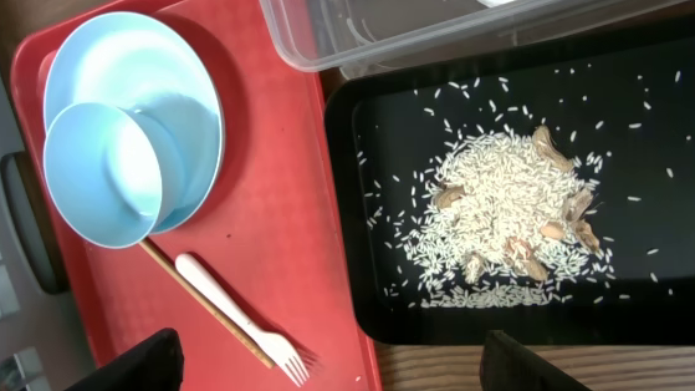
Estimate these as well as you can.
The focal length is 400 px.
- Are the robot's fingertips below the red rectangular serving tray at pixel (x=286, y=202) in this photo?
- yes
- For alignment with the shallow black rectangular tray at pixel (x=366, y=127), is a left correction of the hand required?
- no
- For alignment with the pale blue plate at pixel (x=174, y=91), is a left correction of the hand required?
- yes
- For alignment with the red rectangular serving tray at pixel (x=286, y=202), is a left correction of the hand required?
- yes
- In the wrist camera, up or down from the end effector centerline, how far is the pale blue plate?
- 15 mm up
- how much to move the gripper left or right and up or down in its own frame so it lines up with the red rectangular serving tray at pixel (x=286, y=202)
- 38 mm left, then 67 mm down
